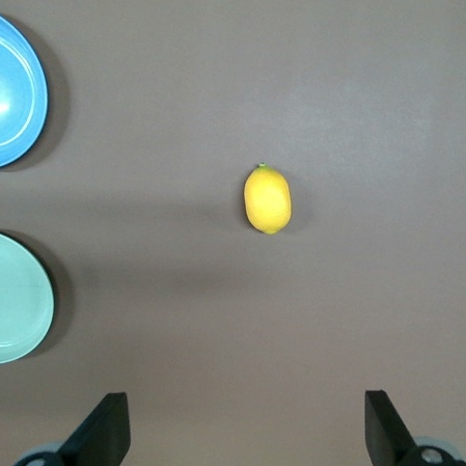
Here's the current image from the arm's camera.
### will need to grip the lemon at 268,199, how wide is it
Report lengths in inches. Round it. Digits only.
2

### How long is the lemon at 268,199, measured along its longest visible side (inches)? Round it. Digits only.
3

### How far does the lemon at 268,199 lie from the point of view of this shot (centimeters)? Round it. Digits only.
50

